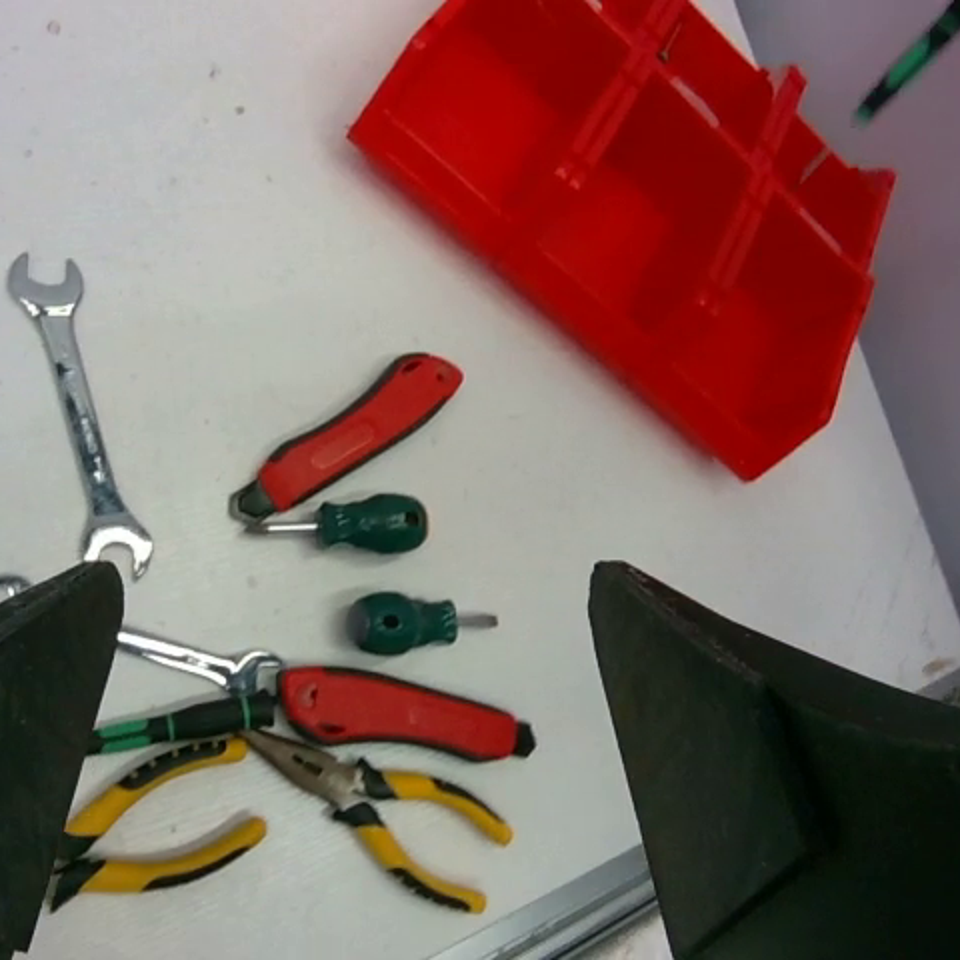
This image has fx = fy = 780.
Q: distance gripper fingertips→the black-green screwdriver at (389, 521)? Answer in centimetres.
A: The gap is 26.0 centimetres.
Q: Under 20 centimetres from my fingertips to the wrench at (47, 301)?
A: No
Q: Is the yellow pliers at (83, 875) on the left or right of the gripper as seen in the photo?
A: For the yellow pliers at (83, 875), it's left.
